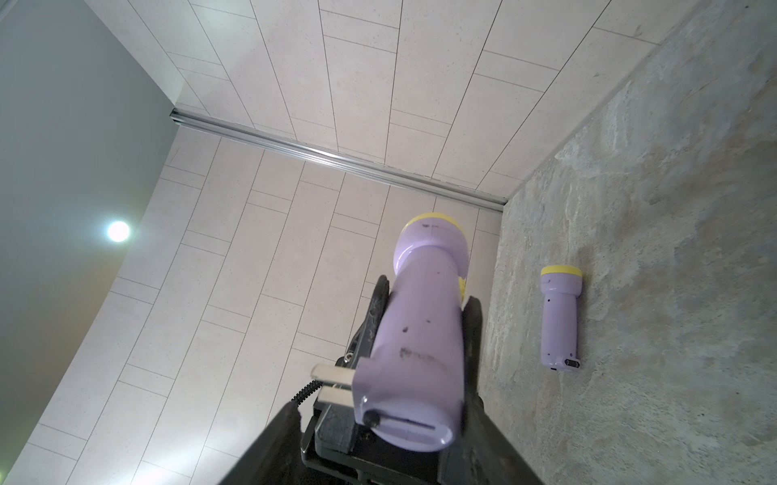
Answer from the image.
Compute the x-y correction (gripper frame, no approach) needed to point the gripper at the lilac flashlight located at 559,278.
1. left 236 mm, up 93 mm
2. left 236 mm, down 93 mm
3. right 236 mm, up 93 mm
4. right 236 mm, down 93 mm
4
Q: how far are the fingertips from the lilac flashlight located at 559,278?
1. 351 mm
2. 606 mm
1
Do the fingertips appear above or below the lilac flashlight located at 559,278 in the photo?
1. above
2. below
2
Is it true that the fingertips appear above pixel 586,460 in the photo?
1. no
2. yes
2
